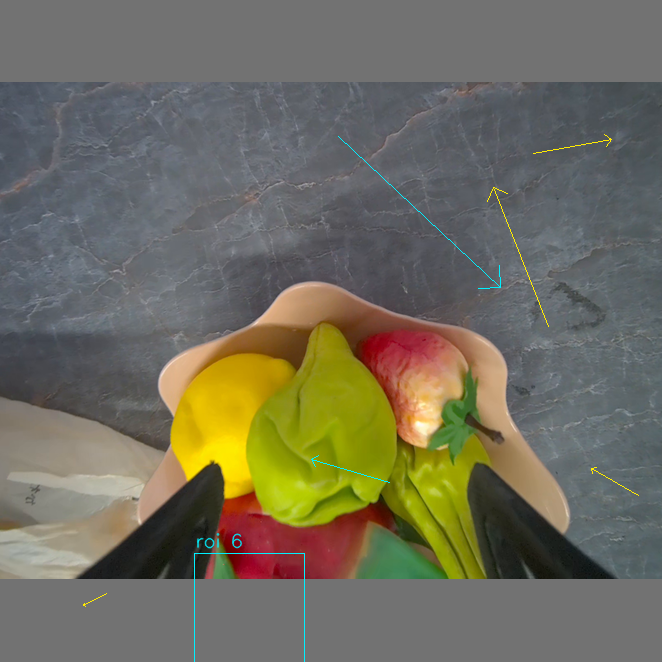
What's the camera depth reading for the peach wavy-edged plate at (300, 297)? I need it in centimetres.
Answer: 15.3
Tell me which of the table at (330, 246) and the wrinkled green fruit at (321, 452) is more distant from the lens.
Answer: table
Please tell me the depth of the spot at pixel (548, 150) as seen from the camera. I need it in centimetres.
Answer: 17.5
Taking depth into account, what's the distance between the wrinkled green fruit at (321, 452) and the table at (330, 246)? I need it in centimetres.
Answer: 14.8
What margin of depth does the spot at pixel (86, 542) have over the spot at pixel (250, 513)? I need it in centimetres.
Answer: 2.6
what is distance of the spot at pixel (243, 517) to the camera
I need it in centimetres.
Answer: 16.1
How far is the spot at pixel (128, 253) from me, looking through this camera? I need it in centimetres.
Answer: 23.6
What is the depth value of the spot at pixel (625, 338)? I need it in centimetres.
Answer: 18.7
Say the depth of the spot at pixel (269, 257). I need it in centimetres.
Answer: 21.7
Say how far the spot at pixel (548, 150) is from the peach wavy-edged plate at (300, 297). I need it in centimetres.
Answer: 18.9
